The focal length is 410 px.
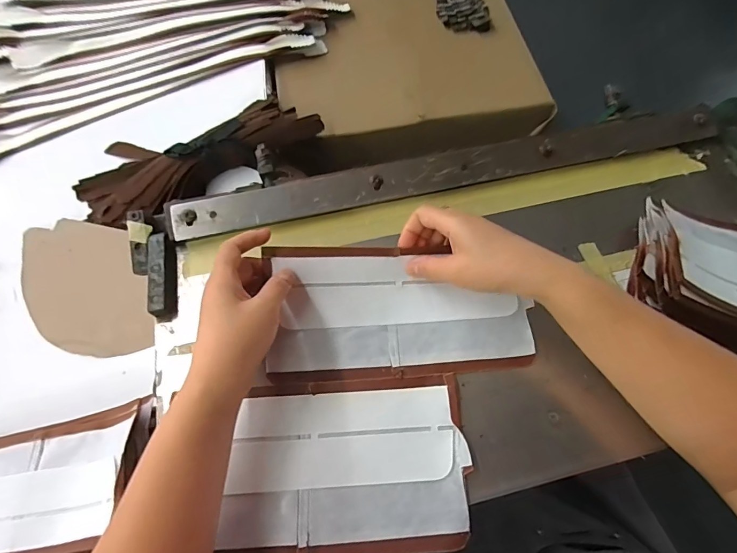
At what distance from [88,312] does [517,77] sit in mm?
732

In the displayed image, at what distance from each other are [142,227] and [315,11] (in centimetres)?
56.5

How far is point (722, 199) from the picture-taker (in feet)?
1.38

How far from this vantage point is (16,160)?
64.3 cm

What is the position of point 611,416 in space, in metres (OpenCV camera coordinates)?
(0.193, 0.111, 0.315)

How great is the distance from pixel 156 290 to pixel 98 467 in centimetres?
17.6

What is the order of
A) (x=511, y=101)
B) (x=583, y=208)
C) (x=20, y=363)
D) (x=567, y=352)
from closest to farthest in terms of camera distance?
1. (x=567, y=352)
2. (x=583, y=208)
3. (x=20, y=363)
4. (x=511, y=101)

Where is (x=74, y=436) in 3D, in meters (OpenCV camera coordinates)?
(-0.275, 0.150, 0.394)

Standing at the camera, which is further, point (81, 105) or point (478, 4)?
point (478, 4)

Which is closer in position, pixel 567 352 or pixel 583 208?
pixel 567 352

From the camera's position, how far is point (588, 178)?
16.65 inches

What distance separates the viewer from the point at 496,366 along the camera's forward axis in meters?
0.34

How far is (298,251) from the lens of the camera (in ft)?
1.15

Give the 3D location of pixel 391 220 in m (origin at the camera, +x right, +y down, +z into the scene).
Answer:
(0.024, -0.056, 0.414)

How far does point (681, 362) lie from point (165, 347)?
0.39 m

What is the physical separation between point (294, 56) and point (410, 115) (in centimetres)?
23.2

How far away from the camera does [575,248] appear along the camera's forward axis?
1.294ft

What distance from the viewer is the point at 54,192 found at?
0.61m

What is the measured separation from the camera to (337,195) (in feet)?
1.35

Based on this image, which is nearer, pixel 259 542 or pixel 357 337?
pixel 259 542

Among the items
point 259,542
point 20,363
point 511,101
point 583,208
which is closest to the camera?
point 259,542

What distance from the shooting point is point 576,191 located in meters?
0.42

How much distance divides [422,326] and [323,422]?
0.378 feet
